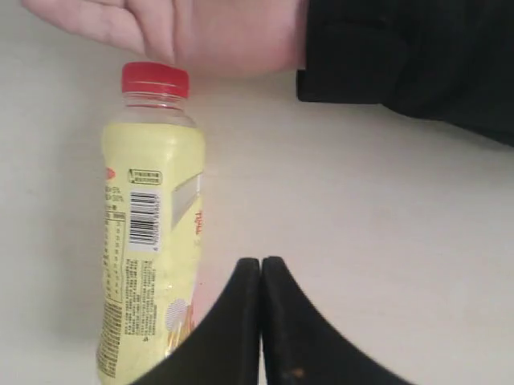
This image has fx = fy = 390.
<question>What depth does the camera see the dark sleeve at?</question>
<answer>6.8 inches</answer>
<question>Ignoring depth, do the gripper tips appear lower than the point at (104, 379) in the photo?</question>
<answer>no</answer>
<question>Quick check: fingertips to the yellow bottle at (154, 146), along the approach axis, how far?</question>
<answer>4.6 inches</answer>
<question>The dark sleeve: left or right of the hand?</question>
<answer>right</answer>
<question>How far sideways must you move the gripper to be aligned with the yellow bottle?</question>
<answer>left 2.3 inches</answer>
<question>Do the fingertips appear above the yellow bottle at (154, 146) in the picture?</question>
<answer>no</answer>
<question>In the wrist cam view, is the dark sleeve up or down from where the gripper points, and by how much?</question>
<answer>up 2.4 inches</answer>
